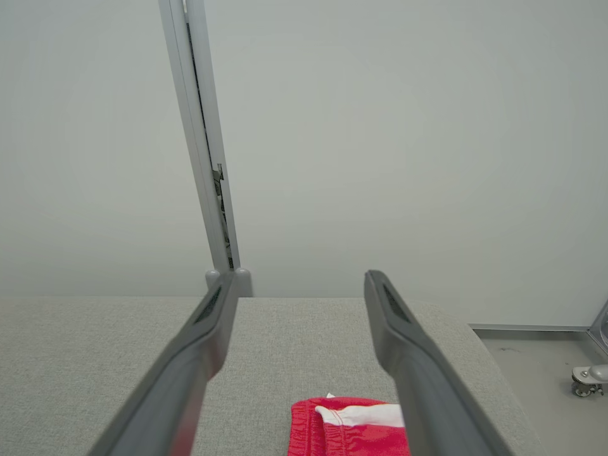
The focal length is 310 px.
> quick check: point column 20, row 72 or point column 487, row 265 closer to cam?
point column 20, row 72
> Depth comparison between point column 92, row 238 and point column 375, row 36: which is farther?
Point column 92, row 238 is farther.
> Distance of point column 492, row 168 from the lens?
It's about 0.625 m away.
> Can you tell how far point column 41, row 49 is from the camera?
Roughly 0.525 m.
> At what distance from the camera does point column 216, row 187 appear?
Depth: 0.676 m.
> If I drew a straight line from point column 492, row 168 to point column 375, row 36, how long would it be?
Roughly 0.342 m.
